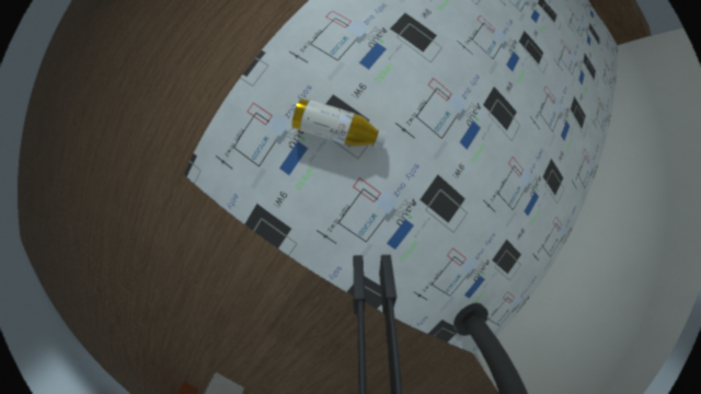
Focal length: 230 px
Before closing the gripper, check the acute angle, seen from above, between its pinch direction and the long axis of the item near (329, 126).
19 degrees.
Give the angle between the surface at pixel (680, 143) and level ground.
90 degrees.
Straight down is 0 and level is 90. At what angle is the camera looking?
9 degrees.
